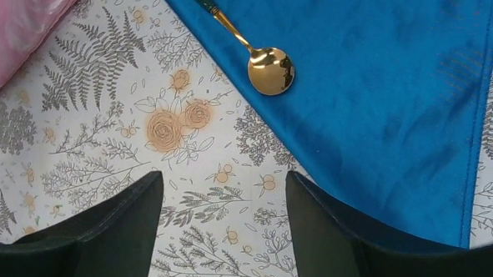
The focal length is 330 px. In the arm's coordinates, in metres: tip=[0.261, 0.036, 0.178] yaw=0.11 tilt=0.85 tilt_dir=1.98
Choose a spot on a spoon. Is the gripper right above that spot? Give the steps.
Spoon: at (271, 70)
Going straight down, the gripper lands at: (282, 145)
Offset right in the picture ≈ -0.008 m
Offset up in the picture ≈ 0.068 m
Picture right, in the arm's axes = (cos(yaw), sin(yaw)) = (cos(0.11), sin(0.11)) = (0.994, 0.110)
Picture up, in the arm's axes = (-sin(yaw), cos(yaw)) = (-0.110, 0.994)
Move = offset right × picture right + offset up × picture up = -0.008 × (0.994, 0.110) + 0.068 × (-0.110, 0.994) = (-0.015, 0.067) m
New position = tip + move = (0.261, 0.036) + (-0.015, 0.067) = (0.246, 0.103) m
Length of the move = √((-0.015)² + 0.067²) = 0.069 m
Lined up (within 0.02 m)? 0.069 ≥ 0.02, so no
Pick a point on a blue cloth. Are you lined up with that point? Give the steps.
Blue cloth: at (379, 17)
Going straight down, the gripper lands at: (282, 145)
Offset right in the picture ≈ 0.080 m
Offset up in the picture ≈ 0.111 m
Picture right, in the arm's axes = (cos(yaw), sin(yaw)) = (cos(0.11), sin(0.11)) = (0.994, 0.110)
Picture up, in the arm's axes = (-sin(yaw), cos(yaw)) = (-0.110, 0.994)
Move = offset right × picture right + offset up × picture up = 0.080 × (0.994, 0.110) + 0.111 × (-0.110, 0.994) = (0.067, 0.119) m
New position = tip + move = (0.261, 0.036) + (0.067, 0.119) = (0.328, 0.155) m
Length of the move = √(0.067² + 0.119²) = 0.137 m
Lined up (within 0.02 m)? 0.137 ≥ 0.02, so no
